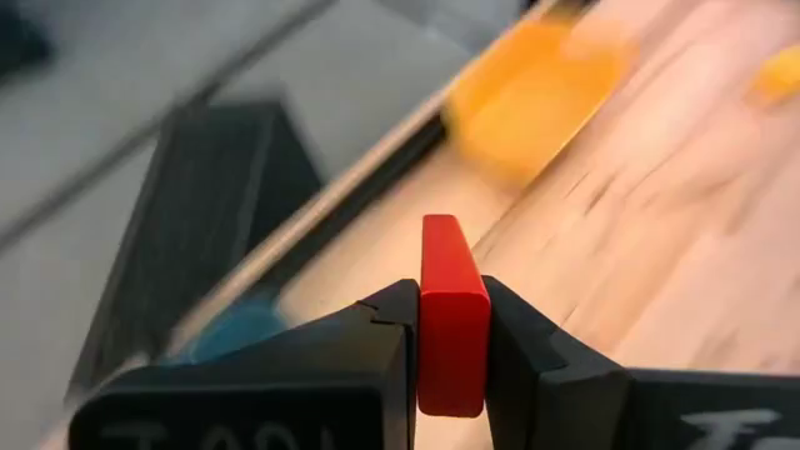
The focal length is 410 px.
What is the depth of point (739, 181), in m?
0.35
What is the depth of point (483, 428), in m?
0.07
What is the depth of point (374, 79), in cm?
163.4
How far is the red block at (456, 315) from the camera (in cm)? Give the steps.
Physical size ≈ 1.4 cm
Endpoints: (419, 314), (490, 317)
Size in the image = √((490 - 419)² + (317 - 314)²) = 71 px
Distance = focal length × physical size / size in the image = 410 × 1.4 / 71 = 8.1 cm
